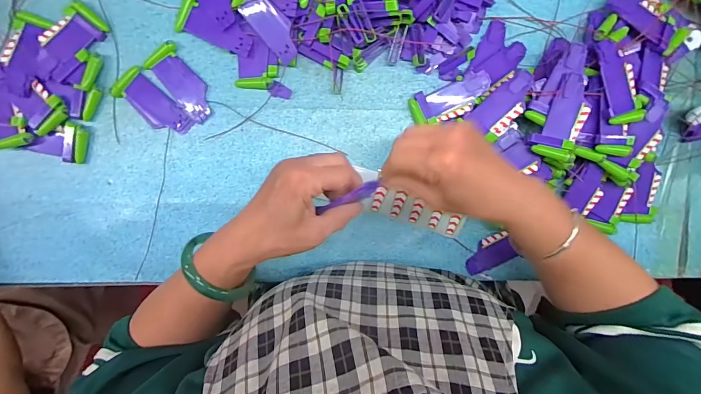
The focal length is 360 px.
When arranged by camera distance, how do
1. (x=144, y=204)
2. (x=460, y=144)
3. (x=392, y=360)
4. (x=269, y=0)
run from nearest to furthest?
1. (x=392, y=360)
2. (x=460, y=144)
3. (x=269, y=0)
4. (x=144, y=204)

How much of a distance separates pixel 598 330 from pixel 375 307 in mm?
216

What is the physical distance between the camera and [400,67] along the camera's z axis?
42.1 centimetres

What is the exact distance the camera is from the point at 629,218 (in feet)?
1.426

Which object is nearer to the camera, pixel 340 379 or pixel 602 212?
pixel 340 379

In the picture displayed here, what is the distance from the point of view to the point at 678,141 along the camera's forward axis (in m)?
0.442

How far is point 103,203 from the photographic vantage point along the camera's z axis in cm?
42.2

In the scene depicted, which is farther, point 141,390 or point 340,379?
point 141,390

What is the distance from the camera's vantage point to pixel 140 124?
1.358 ft

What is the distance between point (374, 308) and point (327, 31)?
0.292 meters

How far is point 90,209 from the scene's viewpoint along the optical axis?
423 millimetres

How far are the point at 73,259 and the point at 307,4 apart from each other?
1.336ft

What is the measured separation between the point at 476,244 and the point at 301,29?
1.077ft

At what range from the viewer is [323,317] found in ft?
0.895

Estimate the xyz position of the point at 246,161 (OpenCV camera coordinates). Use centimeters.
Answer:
(-12.5, -4.2, 42.6)

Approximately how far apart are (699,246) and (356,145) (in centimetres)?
45.9

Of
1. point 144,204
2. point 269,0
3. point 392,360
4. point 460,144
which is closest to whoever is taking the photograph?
point 392,360

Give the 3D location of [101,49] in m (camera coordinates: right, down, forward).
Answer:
(-0.281, -0.166, 0.401)

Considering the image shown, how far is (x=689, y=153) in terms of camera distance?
1.457 ft

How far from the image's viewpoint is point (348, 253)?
440 millimetres

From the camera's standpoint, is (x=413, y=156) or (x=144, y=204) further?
(x=144, y=204)

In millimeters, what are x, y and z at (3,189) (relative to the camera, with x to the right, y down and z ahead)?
(-407, -9, 417)

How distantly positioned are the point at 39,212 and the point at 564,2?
67.2 centimetres
